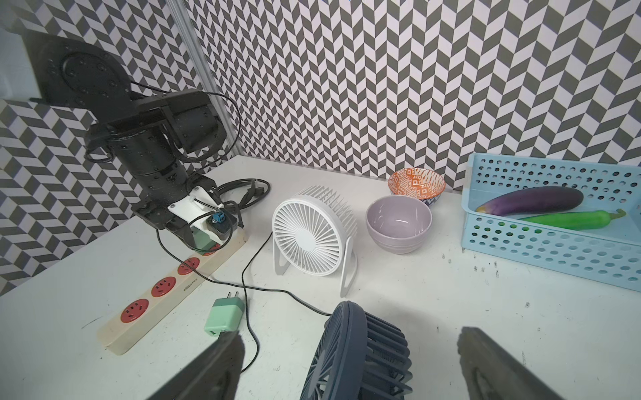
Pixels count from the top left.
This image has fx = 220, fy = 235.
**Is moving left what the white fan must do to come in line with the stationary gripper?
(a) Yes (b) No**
b

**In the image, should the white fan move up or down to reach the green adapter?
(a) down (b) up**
a

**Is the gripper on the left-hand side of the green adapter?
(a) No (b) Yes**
a

